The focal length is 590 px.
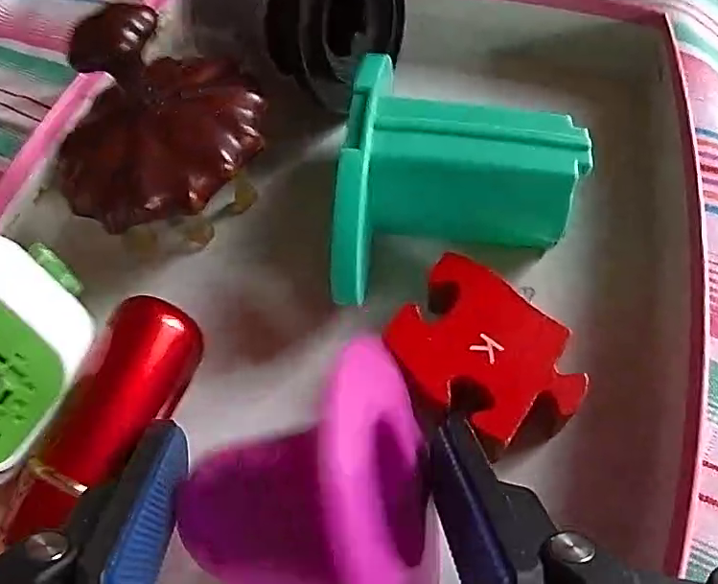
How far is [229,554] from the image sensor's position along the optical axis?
99 mm

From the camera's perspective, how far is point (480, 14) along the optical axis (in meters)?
0.189

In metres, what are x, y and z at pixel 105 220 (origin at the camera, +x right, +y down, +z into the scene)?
(-0.067, -0.019, 0.146)

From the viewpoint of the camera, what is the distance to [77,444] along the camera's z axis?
0.117 metres

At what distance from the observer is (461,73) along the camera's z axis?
7.76 inches

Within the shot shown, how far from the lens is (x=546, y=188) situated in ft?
0.436

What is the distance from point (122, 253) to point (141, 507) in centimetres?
10.4

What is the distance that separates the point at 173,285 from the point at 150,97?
0.054 m

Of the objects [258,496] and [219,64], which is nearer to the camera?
[258,496]

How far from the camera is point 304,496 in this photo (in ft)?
0.304

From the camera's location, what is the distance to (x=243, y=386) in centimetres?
14.6

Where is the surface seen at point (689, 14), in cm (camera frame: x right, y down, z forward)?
(14.3, -11.5, 20.1)

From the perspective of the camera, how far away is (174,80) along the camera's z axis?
6.03 inches

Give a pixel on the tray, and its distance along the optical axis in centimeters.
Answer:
(681,144), 14.2 centimeters

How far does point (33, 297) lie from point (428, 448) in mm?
94

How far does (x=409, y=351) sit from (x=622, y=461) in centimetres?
5.7

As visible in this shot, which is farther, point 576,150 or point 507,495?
point 576,150

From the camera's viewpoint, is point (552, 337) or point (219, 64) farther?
point (219, 64)
